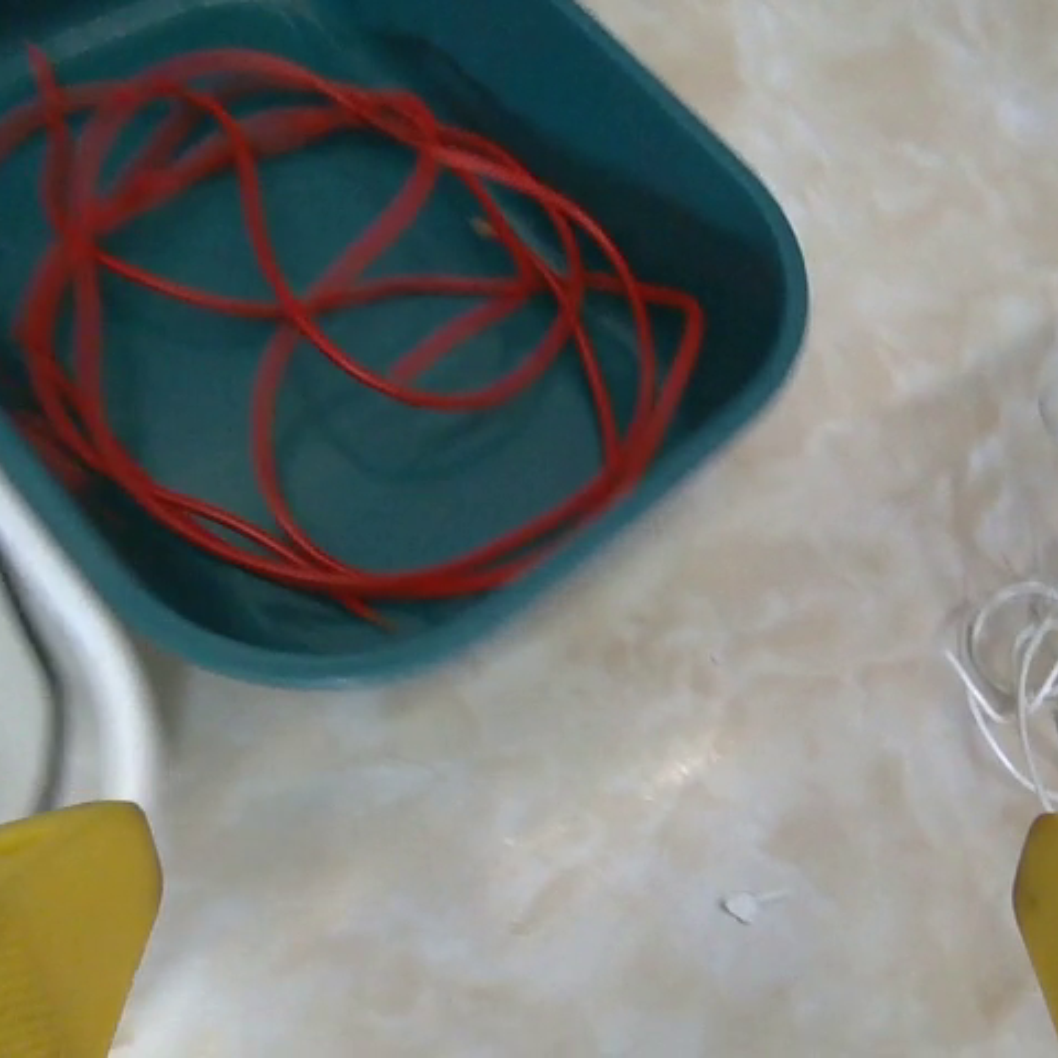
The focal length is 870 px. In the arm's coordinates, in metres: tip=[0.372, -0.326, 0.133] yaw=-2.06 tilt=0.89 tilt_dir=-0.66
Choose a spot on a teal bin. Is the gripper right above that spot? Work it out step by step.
Teal bin: pixel (395, 486)
Spot straight below the gripper: (482, 885)
Offset right in the image: about -0.027 m
Offset up in the image: about 0.095 m
Image right, in the arm's axes = (cos(yaw), sin(yaw)) = (cos(-2.06), sin(-2.06)) = (-0.470, -0.883)
Image up, in the arm's axes = (-sin(yaw), cos(yaw)) = (0.883, -0.470)
Move = offset right * image right + offset up * image up = -0.027 * (-0.470, -0.883) + 0.095 * (0.883, -0.470) = (0.097, -0.021) m
Target = tip + move = (0.372, -0.326) + (0.097, -0.021) = (0.469, -0.347) m
Length of the move = sqrt(0.097^2 + (-0.021)^2) = 0.099 m
Lined up (within 0.02 m)? 0.099 >= 0.02, so no
